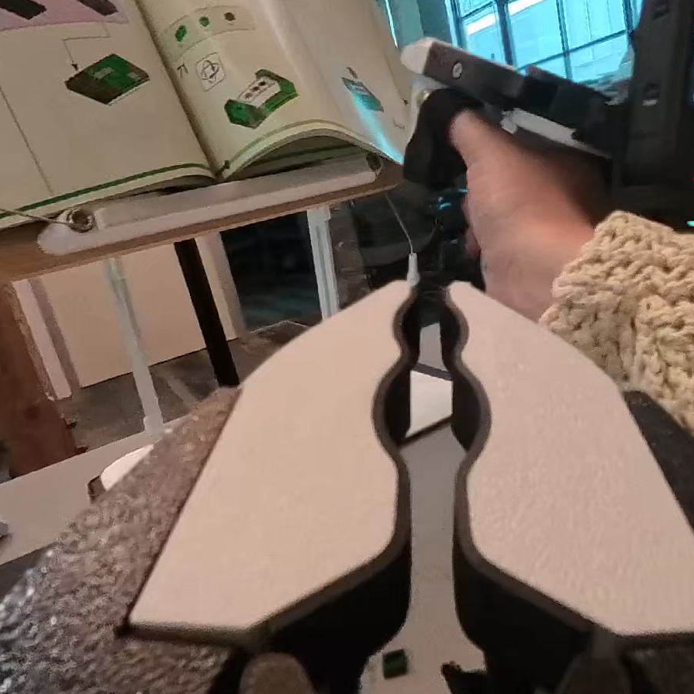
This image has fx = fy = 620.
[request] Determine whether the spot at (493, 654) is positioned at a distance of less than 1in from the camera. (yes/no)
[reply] No.
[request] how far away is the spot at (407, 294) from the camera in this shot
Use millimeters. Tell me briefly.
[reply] From the lens, the spot at (407, 294) is about 120mm away.
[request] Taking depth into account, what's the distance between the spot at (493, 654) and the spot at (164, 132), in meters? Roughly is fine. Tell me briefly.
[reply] The Euclidean distance from the spot at (493, 654) to the spot at (164, 132) measures 0.32m.
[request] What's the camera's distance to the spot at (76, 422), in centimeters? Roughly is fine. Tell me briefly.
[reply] The depth of the spot at (76, 422) is 311cm.
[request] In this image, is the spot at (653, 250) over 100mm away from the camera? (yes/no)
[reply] Yes.
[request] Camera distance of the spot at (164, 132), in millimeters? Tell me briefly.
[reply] Along the camera's viewing axis, the spot at (164, 132) is 337mm out.
